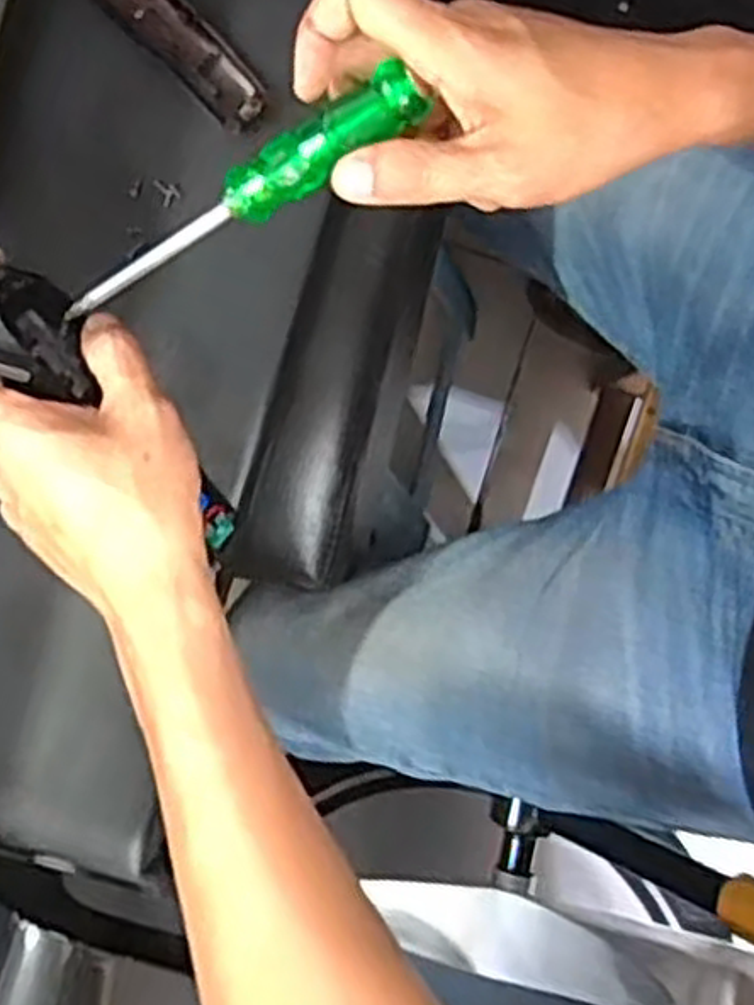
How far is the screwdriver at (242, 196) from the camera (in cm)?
43.5
